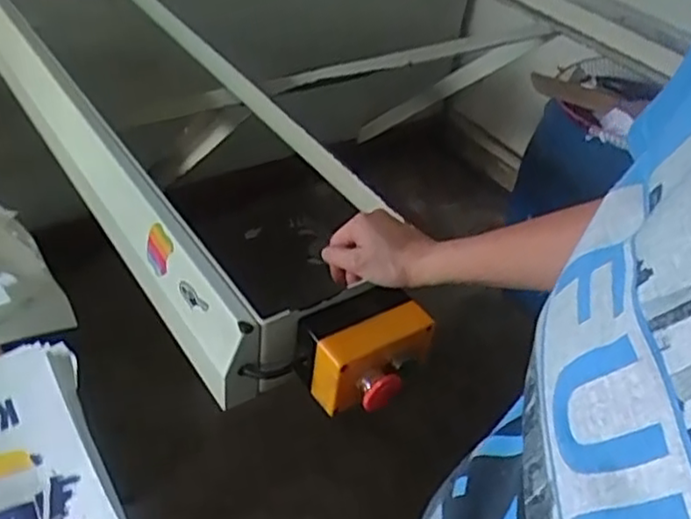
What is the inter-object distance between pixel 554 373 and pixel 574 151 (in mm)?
1337

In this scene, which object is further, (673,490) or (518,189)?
(518,189)

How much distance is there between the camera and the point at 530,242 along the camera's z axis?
0.570 m

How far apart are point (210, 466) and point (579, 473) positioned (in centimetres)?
120.2

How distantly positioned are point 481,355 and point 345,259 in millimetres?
985

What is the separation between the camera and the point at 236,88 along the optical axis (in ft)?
3.589

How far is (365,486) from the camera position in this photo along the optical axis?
1394 millimetres

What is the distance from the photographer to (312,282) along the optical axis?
1925 mm

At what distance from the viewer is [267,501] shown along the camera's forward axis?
1.322 meters

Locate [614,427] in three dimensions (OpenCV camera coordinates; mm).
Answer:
(99, 62, 253)

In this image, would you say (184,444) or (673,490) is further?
(184,444)

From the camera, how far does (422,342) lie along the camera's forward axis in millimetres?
626

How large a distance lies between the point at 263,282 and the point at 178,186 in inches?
13.83

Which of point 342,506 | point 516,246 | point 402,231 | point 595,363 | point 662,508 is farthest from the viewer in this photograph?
point 342,506

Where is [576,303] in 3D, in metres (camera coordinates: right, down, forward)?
(0.097, 0.019, 0.289)

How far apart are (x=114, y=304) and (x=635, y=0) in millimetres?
1462

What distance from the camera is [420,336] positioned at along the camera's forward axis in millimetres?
620

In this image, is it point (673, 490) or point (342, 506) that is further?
point (342, 506)

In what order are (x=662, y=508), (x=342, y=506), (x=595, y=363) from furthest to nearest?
(x=342, y=506), (x=595, y=363), (x=662, y=508)

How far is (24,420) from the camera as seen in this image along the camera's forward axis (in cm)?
64.2

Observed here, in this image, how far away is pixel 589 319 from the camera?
278mm

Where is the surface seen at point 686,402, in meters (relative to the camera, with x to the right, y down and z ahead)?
(0.116, 0.049, 0.234)

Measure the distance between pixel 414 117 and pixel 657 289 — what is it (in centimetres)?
171.3
